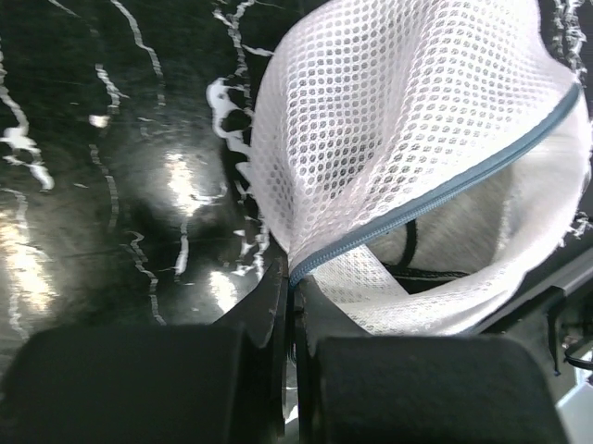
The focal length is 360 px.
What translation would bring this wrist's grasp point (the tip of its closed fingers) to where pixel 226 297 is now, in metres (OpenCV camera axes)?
(-0.036, 0.019, 0.045)

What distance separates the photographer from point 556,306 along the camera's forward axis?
1.113 feet

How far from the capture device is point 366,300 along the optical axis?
0.158 metres

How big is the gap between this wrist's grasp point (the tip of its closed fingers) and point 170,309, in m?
0.074

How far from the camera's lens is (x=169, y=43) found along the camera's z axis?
0.540 ft

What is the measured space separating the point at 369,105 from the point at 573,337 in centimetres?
35.7

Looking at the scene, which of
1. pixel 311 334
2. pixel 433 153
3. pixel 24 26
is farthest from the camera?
pixel 24 26

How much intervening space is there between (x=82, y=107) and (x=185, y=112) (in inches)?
1.69

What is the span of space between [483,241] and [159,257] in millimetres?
167

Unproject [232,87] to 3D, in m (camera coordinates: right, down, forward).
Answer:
(-0.033, -0.069, 0.180)

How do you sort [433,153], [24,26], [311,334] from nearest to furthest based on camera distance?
[311,334], [433,153], [24,26]

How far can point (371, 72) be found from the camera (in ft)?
0.468

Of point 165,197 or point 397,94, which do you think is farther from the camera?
point 165,197

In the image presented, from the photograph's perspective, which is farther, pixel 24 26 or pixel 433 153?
pixel 24 26

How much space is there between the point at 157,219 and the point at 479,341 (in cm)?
16.3

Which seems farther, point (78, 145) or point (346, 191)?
point (78, 145)

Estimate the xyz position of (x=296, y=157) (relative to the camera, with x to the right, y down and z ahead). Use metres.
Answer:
(-0.001, -0.026, 0.138)

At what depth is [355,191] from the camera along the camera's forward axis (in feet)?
0.414

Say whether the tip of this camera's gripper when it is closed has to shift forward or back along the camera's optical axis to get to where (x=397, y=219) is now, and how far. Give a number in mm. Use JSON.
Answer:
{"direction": "back", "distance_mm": 33}

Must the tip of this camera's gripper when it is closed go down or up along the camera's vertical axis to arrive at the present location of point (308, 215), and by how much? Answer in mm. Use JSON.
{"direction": "up", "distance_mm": 23}

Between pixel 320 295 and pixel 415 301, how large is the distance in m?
0.066

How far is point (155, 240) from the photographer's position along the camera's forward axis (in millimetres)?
173

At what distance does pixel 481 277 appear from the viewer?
16.4cm

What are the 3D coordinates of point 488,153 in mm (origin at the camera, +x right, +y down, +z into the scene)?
(66, -25, 123)

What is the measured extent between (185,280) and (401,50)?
0.469 feet

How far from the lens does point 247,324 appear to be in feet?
0.277

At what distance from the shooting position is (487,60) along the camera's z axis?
0.132 metres
